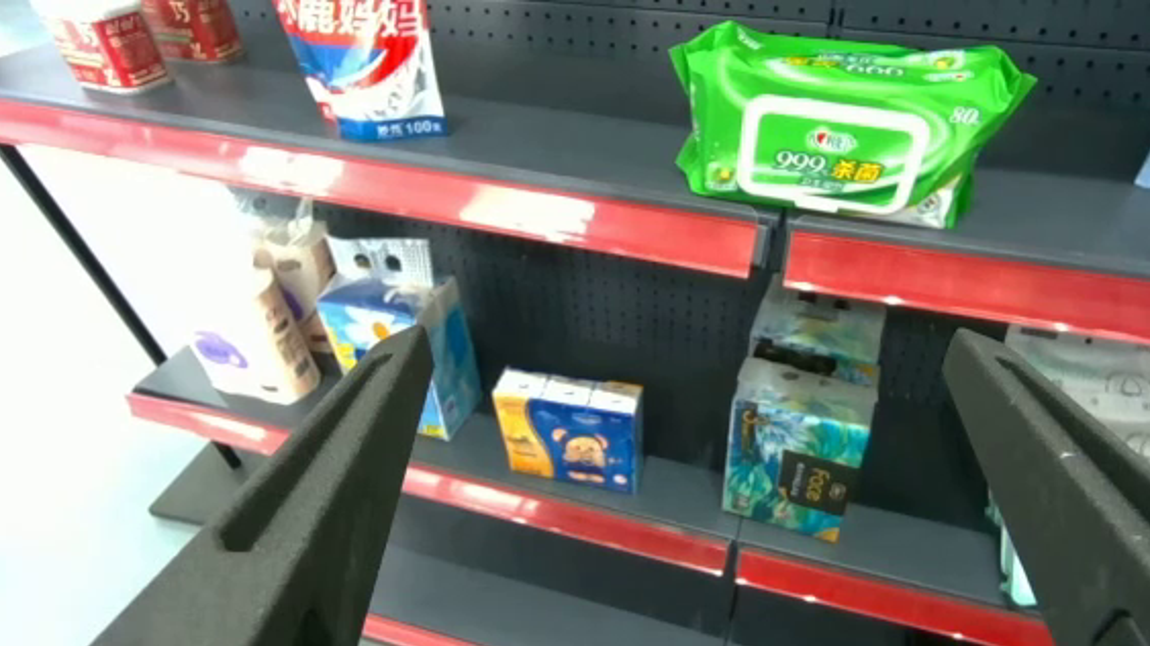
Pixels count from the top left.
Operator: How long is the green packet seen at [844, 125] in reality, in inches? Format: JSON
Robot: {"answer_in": 7.4}
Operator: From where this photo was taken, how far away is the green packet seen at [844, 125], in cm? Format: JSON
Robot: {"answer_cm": 42.2}
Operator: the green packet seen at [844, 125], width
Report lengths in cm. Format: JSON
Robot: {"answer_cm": 10.8}
